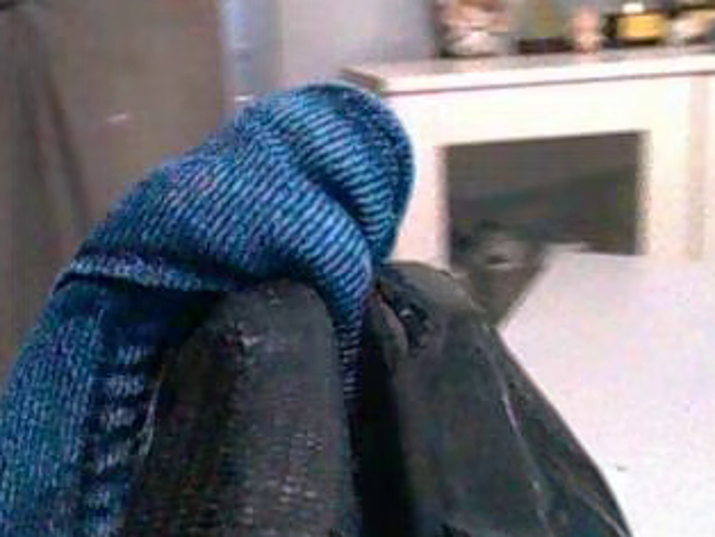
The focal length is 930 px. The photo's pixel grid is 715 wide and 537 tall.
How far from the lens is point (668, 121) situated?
1.095 meters

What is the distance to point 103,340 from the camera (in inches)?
3.47

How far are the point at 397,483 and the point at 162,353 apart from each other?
29 mm

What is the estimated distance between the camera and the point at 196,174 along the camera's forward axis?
0.280 ft

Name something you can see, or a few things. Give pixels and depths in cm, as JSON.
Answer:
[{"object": "blue cloth", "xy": [249, 201], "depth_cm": 8.3}]

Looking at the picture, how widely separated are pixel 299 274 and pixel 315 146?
0.040 feet

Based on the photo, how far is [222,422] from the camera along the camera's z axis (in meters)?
0.068

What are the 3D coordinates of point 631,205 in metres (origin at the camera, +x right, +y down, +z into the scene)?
(0.317, -0.075, 1.124)

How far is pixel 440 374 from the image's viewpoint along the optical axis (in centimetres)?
8.0

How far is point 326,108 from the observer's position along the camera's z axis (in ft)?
0.295

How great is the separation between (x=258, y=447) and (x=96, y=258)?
0.114 feet

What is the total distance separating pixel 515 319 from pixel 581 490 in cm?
75.5

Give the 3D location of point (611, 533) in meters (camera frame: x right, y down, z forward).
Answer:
(0.019, 0.020, 0.073)

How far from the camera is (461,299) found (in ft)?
0.308

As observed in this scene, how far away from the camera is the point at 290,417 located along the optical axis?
0.067 m
